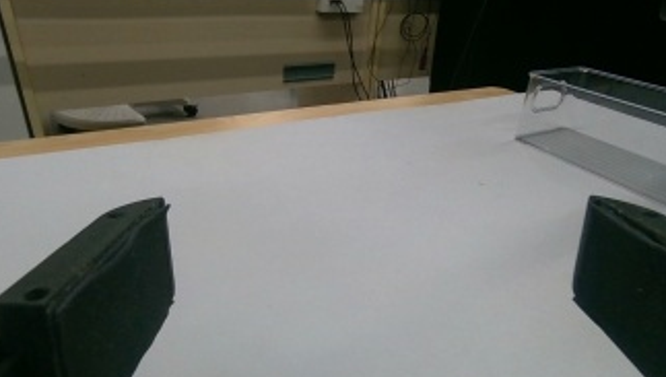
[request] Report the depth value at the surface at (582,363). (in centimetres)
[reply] 22.1cm
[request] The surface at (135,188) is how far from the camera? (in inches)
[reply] 13.5in
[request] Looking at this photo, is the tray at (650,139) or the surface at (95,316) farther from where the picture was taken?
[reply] the tray at (650,139)
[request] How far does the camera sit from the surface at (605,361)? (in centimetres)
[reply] 22.3cm
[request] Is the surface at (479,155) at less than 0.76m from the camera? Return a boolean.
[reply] true
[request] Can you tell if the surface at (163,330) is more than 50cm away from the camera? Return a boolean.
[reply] false
